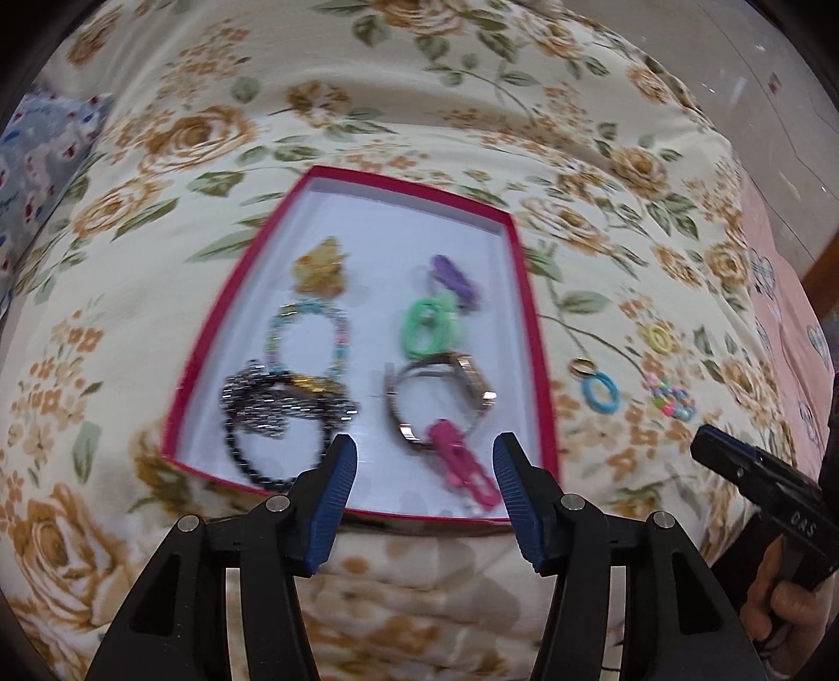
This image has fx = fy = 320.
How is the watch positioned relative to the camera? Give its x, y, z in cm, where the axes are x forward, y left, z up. (20.2, -0.7, -2.5)
